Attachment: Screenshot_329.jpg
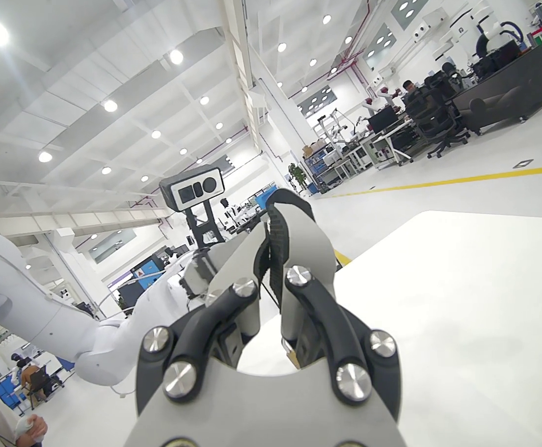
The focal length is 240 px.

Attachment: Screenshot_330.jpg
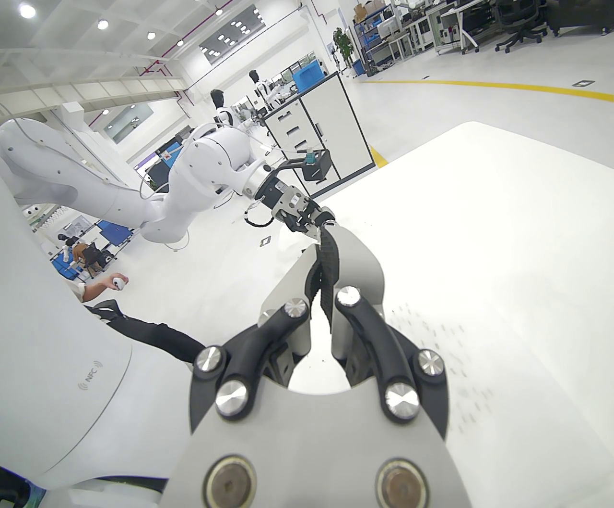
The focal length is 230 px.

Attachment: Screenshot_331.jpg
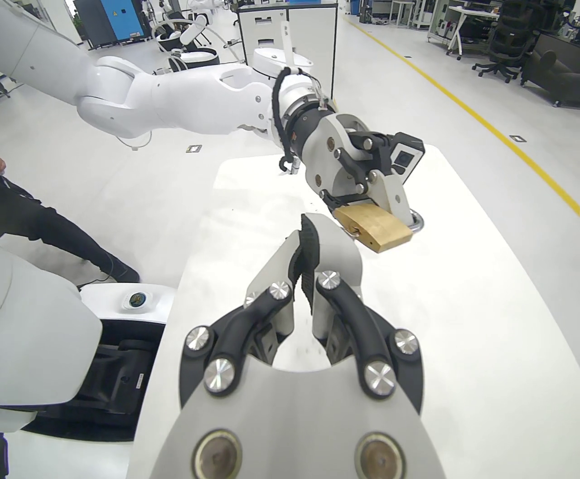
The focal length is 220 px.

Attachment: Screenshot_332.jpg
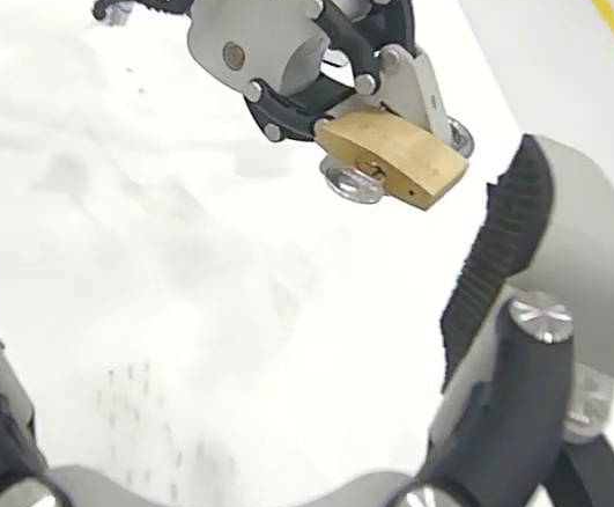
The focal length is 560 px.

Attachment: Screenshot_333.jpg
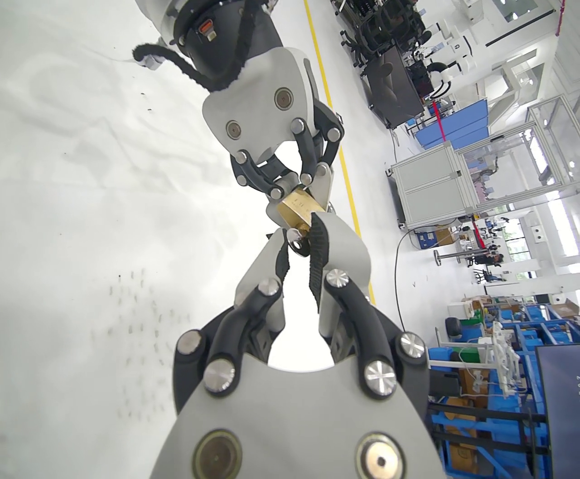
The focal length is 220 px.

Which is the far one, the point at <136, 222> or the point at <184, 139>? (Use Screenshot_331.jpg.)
the point at <184, 139>
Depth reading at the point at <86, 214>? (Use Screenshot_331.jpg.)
around 1.64 meters
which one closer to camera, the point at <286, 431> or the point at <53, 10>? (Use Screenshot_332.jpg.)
the point at <286, 431>
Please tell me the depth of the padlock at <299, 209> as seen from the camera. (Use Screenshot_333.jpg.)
around 0.15 meters
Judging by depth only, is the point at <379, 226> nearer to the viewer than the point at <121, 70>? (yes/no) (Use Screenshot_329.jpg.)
yes
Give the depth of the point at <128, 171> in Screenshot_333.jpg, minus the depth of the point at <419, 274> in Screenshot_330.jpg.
-0.09 meters
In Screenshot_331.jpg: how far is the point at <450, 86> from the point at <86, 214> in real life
around 4.17 meters
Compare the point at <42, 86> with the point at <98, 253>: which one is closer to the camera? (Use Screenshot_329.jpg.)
the point at <42, 86>
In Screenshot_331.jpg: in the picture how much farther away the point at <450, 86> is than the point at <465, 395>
around 2.41 meters
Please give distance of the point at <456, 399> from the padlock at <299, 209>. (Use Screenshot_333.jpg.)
around 2.68 meters
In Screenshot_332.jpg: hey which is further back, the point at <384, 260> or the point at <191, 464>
the point at <384, 260>
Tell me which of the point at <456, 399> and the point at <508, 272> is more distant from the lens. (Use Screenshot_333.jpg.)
the point at <508, 272>
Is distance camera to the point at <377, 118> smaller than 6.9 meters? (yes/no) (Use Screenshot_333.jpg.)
yes
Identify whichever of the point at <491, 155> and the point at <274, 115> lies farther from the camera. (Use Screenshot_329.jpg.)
the point at <274, 115>
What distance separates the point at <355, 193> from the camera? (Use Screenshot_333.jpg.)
around 2.21 meters
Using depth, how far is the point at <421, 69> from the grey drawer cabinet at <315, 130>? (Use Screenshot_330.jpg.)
around 3.64 meters
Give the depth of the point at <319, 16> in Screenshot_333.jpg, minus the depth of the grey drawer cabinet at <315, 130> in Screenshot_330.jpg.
0.80 meters
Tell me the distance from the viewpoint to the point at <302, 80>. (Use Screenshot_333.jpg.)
around 0.12 meters
